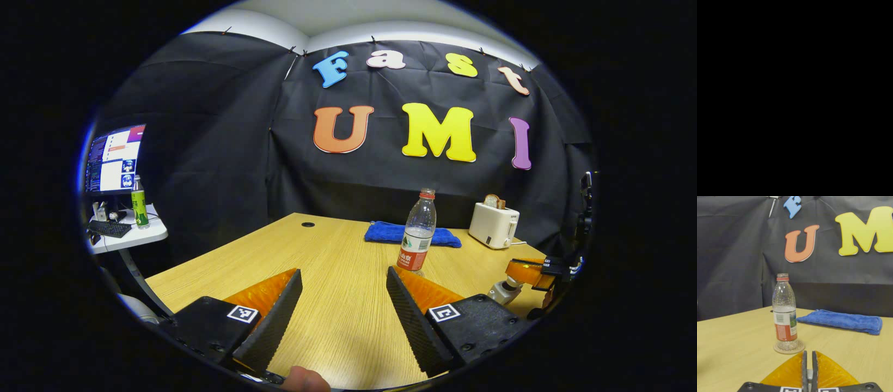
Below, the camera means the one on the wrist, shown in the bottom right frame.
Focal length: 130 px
Operator: Depth comparison between the blue towel at (x=840, y=321) and point (x=851, y=310): which is farther?
Robot: point (x=851, y=310)
Operator: Say the depth of the light wood-grain table at (x=732, y=354). (Unit: centimetres)
Robot: 29.3
Operator: Which is at a greater distance from the camera, point (x=821, y=266) or point (x=764, y=294)?
Robot: point (x=764, y=294)
Operator: If I'm looking through this camera, how far away is point (x=809, y=382), in centimetres?
Robot: 8.0
Operator: please estimate depth for point (x=781, y=368)
(Unit: centimetres)
Robot: 10.2
Operator: Compute the depth of point (x=735, y=358) in camera coordinates. (Unit: centimetres)
Robot: 26.9
